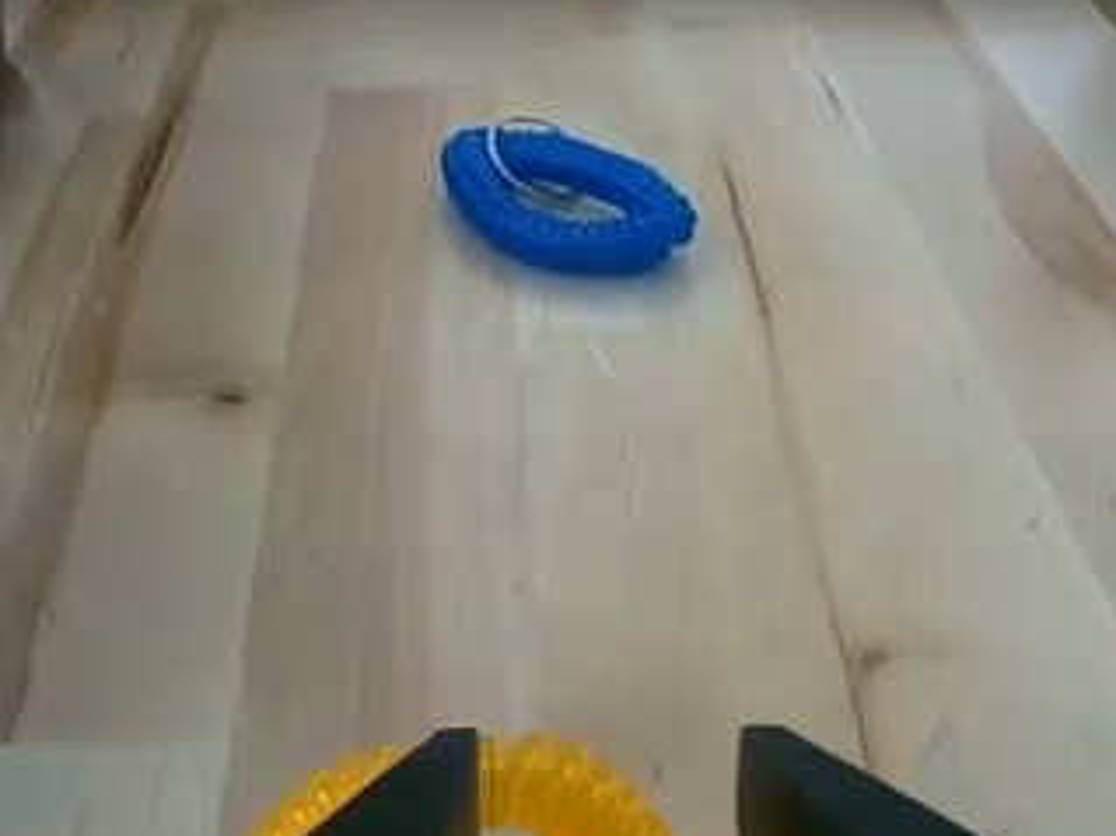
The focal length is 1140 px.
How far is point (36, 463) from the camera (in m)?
0.19
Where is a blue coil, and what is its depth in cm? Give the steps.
Pixel: (592, 246)
Edge pixels: (442, 163), (684, 244)
Size in pixels = √((684 − 442)² + (244 − 163)²) = 255 px
True size ≈ 5.7 cm
Depth = focal length × true size / size in pixels = 1140 × 5.7 / 255 = 25.5 cm
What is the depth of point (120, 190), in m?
0.25
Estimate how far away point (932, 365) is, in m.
0.22
